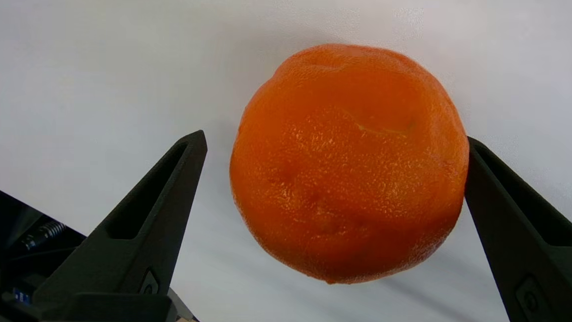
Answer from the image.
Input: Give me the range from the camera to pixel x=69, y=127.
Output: About 17.7 centimetres.
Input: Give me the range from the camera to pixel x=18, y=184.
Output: About 19.4 centimetres.
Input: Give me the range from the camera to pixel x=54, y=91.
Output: About 17.2 centimetres.
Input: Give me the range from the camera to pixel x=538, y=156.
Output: About 13.5 centimetres.
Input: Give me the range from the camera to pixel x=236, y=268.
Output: About 18.8 centimetres.
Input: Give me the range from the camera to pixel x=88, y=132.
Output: About 17.7 centimetres.
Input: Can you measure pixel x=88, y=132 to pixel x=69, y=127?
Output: About 1.1 centimetres.
